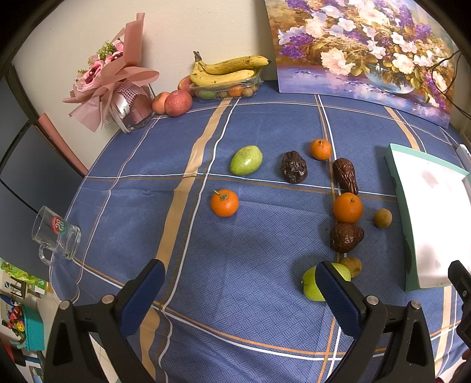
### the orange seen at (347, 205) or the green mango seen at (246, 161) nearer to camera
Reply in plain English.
Between the orange seen at (347, 205) and the green mango seen at (246, 161), the one more in the foreground is the orange.

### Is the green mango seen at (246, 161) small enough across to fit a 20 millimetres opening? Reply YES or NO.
NO

